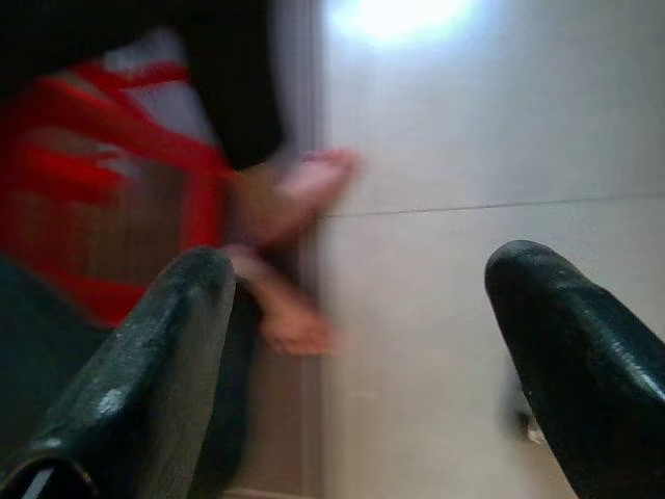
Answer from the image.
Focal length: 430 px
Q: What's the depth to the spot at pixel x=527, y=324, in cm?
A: 8.6 centimetres
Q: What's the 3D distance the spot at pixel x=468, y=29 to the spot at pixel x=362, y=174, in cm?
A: 28.6 centimetres
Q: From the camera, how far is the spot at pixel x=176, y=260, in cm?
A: 9.2 centimetres
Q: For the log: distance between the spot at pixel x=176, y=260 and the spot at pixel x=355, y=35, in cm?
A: 73.8 centimetres
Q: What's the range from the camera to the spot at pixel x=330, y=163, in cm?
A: 69.4 centimetres
